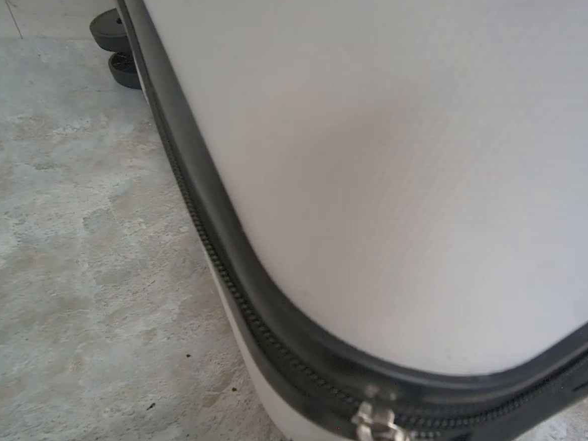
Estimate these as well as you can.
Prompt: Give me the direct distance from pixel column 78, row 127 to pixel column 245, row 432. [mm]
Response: 266 millimeters

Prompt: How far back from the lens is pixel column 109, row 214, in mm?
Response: 252 millimeters

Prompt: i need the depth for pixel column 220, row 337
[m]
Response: 0.196 meters

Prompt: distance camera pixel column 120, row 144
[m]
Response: 0.304 meters

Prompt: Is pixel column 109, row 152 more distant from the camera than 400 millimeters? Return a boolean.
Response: false

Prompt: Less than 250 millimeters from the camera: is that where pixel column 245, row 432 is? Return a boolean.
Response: true

